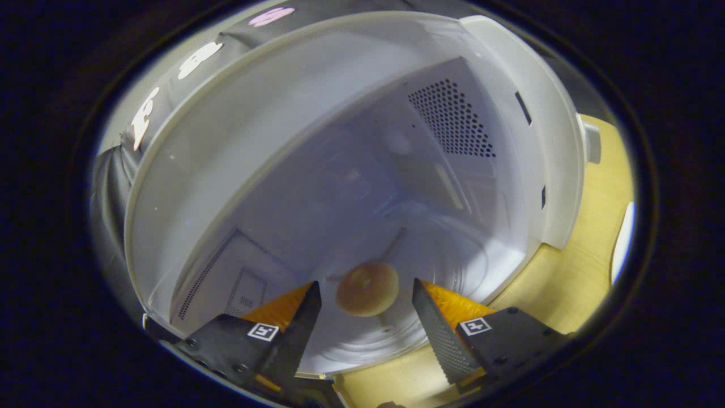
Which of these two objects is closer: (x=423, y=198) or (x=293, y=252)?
(x=423, y=198)

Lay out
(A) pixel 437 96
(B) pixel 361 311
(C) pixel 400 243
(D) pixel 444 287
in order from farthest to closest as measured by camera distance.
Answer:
(C) pixel 400 243 → (B) pixel 361 311 → (D) pixel 444 287 → (A) pixel 437 96

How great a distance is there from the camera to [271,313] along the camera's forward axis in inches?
3.25

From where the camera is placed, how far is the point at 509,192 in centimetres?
9.0

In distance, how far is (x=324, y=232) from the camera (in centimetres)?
31.9

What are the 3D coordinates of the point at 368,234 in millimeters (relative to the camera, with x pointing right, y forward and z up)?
(8, 277, -44)

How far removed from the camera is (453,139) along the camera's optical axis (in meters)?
0.10

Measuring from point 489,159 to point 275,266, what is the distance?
0.34 meters

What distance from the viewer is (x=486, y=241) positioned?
0.15 metres

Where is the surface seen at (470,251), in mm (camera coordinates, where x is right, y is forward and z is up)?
(109, 156, -49)

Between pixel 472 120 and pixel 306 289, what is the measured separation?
0.559 feet

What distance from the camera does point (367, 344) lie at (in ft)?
0.43

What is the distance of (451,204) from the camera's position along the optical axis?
19.0cm

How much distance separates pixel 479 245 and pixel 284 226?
0.29 m

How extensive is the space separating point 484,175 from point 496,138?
4.1cm

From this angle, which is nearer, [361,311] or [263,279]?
[361,311]

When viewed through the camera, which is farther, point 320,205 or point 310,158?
point 320,205

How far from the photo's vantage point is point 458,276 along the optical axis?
0.14 m

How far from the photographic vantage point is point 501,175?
8.7 centimetres

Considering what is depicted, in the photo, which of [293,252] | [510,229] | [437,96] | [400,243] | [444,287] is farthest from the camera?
[293,252]

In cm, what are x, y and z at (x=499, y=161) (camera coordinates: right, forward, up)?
(7.9, 8.0, 3.1)

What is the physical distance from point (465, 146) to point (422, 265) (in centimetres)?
14.1

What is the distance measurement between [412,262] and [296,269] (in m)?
0.23
